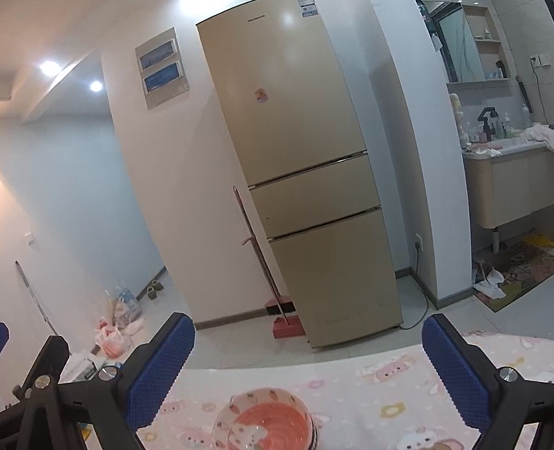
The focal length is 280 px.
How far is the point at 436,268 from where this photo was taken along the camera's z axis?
1.26m

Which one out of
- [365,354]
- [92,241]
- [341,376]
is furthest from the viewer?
[92,241]

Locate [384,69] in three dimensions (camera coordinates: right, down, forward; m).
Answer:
(0.506, -0.775, 1.119)

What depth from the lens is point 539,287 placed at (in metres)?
1.01

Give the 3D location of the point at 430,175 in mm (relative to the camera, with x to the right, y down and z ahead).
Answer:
(707, -237, 1118)

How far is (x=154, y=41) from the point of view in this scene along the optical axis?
55.74 inches

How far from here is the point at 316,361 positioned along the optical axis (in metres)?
1.32

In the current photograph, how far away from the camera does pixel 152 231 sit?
5.966 feet

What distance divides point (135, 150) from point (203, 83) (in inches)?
25.26

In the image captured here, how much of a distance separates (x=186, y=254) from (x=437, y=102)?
5.772ft

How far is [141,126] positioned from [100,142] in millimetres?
1901

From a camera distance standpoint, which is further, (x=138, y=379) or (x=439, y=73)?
(x=439, y=73)

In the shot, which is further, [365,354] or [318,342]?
[318,342]

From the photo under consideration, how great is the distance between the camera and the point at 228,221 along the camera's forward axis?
171.7 cm

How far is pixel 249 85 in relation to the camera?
3.350 feet

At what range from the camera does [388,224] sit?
1668 mm

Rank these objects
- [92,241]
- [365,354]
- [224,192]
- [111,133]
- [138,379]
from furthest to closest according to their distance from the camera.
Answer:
[111,133]
[92,241]
[224,192]
[365,354]
[138,379]

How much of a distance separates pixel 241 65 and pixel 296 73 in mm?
235

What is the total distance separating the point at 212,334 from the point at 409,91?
1970mm

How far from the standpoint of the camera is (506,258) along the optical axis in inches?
54.96

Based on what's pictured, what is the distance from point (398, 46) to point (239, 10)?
2.365ft

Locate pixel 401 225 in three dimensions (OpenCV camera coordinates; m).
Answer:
(0.807, -0.001, 1.655)

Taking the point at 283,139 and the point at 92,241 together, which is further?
the point at 92,241
